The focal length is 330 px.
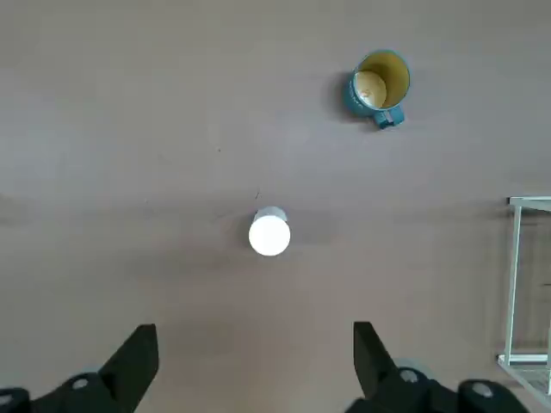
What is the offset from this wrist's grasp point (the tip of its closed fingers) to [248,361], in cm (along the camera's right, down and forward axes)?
(-4.4, 23.0, 45.8)

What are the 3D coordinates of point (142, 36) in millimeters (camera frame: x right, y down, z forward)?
(-220, -281, 541)

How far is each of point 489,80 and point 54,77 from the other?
72.1 centimetres

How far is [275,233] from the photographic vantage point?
46.1 centimetres

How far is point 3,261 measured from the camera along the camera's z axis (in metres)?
0.59

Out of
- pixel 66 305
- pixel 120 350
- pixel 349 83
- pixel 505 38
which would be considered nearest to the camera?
pixel 120 350

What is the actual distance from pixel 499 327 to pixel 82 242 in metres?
0.77

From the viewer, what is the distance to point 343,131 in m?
0.56

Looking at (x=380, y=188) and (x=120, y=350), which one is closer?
(x=120, y=350)

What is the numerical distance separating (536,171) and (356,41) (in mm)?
378

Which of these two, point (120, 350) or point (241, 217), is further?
point (241, 217)

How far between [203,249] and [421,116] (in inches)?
17.18

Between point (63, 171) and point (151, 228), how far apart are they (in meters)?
0.18

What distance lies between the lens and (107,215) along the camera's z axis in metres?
0.58

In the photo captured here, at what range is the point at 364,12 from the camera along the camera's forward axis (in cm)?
53.6

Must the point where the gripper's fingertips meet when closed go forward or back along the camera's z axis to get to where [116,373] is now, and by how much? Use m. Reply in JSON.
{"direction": "back", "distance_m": 0.051}

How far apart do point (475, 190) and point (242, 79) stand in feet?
1.44

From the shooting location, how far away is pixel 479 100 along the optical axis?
55.1cm

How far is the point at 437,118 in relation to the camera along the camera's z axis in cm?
55.6

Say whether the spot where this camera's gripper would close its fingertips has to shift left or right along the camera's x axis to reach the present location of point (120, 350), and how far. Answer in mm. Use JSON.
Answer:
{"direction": "left", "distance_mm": 46}

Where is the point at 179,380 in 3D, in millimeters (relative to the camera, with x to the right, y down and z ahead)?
(-182, 323, 619)

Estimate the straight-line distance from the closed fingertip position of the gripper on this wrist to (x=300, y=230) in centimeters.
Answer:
43.0

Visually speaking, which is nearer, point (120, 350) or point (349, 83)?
point (120, 350)

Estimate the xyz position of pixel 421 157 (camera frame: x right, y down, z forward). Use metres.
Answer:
(0.246, -0.087, 0.565)

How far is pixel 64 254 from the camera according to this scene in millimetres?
588

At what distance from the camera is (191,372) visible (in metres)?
0.62

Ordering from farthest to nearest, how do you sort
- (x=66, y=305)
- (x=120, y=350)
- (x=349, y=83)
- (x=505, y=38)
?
(x=66, y=305)
(x=505, y=38)
(x=349, y=83)
(x=120, y=350)
